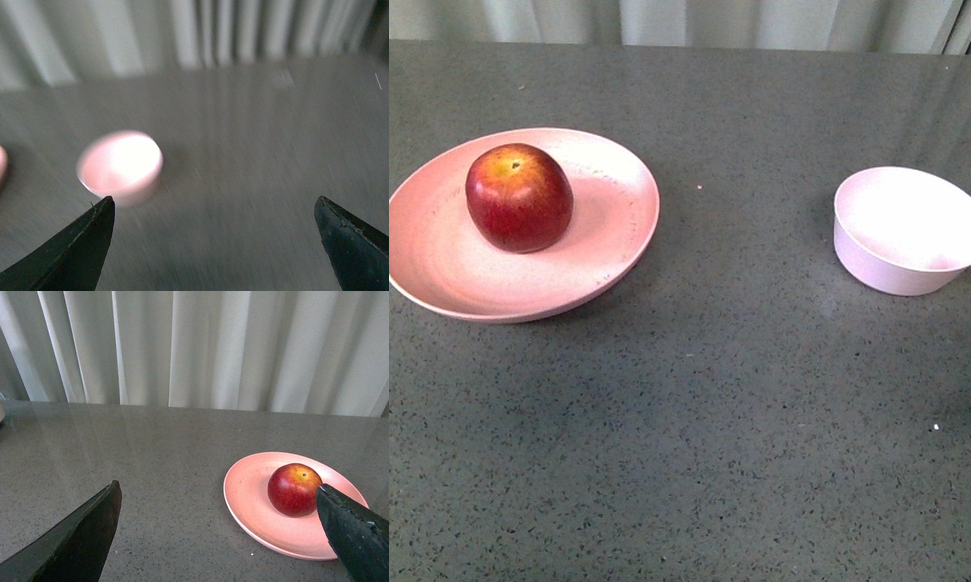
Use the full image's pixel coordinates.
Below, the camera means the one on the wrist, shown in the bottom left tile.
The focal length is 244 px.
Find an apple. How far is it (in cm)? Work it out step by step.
Position in the image: (293, 488)
Edges: (287, 515), (300, 464)
Size in pixels = sqrt((300 - 287)**2 + (515 - 464)**2) = 53 px
True size ~ 8.1 cm
Distance from the camera = focal length * true size / size in pixels = 244 * 8.1 / 53 = 37.3 cm
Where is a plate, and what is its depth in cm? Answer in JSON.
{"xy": [255, 509], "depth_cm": 39.5}
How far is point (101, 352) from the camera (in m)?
0.683
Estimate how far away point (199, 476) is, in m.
0.469
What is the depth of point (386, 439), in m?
0.593
